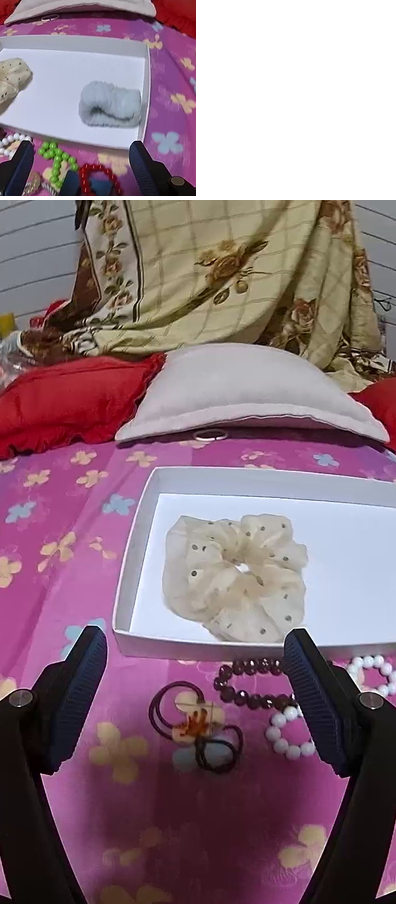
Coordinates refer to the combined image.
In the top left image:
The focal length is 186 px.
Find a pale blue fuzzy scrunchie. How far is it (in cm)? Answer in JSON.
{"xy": [112, 106], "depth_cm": 21.9}
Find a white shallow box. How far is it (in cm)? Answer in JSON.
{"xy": [146, 94], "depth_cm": 23.7}
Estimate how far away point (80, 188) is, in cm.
17.2
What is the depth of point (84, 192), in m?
0.15
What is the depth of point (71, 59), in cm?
35.0
